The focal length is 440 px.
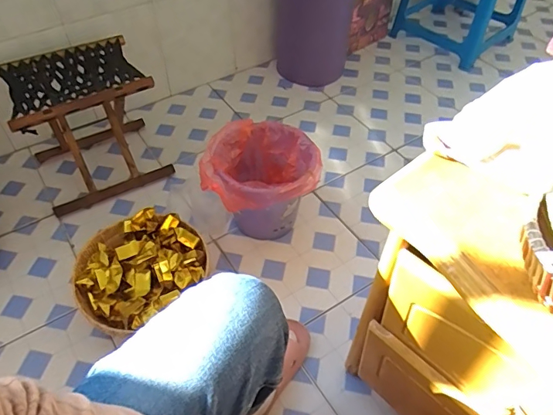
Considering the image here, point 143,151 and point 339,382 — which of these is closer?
point 339,382

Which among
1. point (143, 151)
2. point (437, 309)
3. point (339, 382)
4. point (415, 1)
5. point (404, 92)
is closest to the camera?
point (437, 309)

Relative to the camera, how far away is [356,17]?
1557 millimetres

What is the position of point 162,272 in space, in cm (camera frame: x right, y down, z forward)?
(-23.7, 13.4, 89.7)

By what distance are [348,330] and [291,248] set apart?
247mm

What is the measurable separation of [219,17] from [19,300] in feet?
3.462

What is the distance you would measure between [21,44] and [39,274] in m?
0.630

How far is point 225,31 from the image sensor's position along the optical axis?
59.79 inches

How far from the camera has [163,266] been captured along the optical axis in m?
0.895

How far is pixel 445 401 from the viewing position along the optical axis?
605mm

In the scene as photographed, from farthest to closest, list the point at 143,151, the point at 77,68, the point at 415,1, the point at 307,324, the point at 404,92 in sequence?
the point at 415,1 > the point at 404,92 > the point at 143,151 > the point at 77,68 > the point at 307,324

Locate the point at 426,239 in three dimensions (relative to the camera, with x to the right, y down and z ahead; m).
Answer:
(0.165, 0.035, 0.487)

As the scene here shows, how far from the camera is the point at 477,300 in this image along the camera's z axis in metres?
0.433

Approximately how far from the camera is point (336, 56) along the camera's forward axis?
5.392 ft

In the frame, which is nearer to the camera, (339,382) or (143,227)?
(339,382)

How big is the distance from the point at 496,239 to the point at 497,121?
0.140 meters

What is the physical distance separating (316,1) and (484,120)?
1.146m

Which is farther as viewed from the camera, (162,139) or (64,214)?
(162,139)

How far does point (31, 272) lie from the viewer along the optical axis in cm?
103.4

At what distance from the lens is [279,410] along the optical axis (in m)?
0.833

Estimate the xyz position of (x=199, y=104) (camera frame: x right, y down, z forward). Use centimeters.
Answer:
(-25.8, -34.5, 147.0)

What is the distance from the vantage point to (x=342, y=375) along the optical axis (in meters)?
0.879

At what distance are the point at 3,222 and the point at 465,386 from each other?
1.135 m
